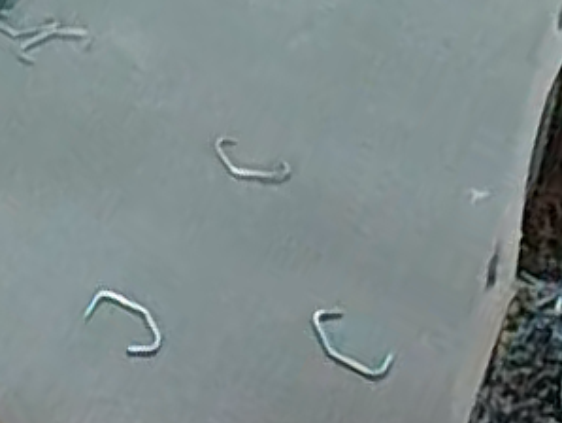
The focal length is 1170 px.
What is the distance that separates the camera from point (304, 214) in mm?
523

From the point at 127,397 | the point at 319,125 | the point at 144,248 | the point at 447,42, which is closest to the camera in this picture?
the point at 127,397

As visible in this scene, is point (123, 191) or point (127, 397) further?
point (123, 191)

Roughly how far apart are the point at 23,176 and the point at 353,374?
17.7 cm

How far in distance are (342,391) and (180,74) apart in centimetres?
20.0

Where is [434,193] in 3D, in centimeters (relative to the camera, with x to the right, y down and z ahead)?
(7.0, -0.8, 54.2)

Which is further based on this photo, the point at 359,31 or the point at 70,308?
the point at 359,31

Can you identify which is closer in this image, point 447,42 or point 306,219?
point 306,219

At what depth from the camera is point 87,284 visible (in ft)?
1.558

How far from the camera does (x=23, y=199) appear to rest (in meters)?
0.514

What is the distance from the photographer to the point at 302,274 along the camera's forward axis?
0.495 metres

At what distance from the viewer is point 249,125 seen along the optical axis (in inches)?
21.71

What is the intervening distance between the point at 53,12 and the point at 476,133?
225mm

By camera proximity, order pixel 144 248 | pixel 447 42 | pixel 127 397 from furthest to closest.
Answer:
1. pixel 447 42
2. pixel 144 248
3. pixel 127 397

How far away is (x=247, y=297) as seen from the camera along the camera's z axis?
482 mm

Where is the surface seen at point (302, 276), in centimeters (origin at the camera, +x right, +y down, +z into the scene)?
(0.9, 2.7, 49.4)

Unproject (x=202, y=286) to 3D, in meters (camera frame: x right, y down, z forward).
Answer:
(-0.032, 0.031, 0.481)

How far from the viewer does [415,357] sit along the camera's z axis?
46.6cm

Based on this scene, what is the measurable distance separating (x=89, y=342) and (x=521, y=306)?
34.4cm

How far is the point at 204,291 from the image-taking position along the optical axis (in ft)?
1.575

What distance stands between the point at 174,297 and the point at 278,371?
54mm

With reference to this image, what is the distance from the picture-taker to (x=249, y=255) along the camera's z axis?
1.640 ft

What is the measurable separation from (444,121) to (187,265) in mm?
162
